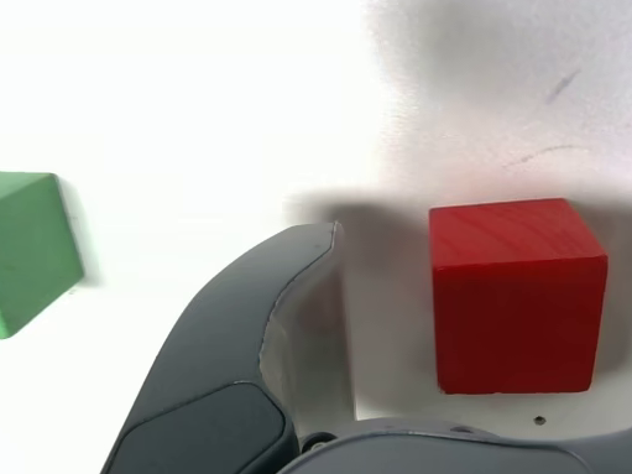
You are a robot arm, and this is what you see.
I'd like to know the width of the red cube.
Answer: ~40 millimeters.
